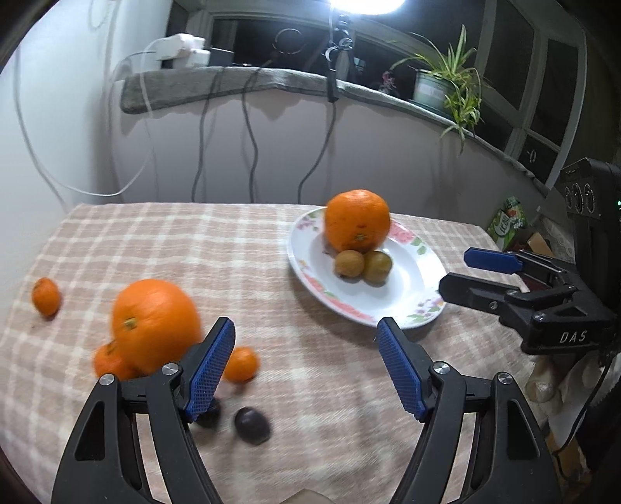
Prompt: Compute the depth of the brown fruit at (350, 261) in camera coordinates. Answer in cm.
Response: 23.1

Prompt: Find the true width of the large orange at (356, 216). Answer in cm.
Response: 6.9

Prompt: Depth estimate for the potted plant at (449, 88), please. Answer in cm.
Response: 40.8

Prompt: Determine the physical width of the brown fruit at (350, 261). Answer in cm.
Response: 2.9

Prompt: What's the distance between the potted plant at (449, 88) and the brown fruit at (350, 261), in cm?
Response: 57.0

